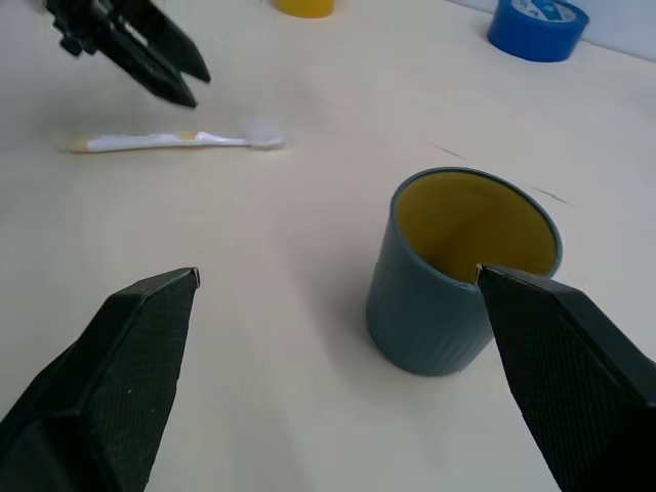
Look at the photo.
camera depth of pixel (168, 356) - 8.3cm
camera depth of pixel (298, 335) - 23.9cm
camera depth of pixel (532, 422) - 7.7cm
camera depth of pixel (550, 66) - 51.9cm
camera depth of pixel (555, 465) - 7.0cm
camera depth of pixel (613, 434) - 5.9cm
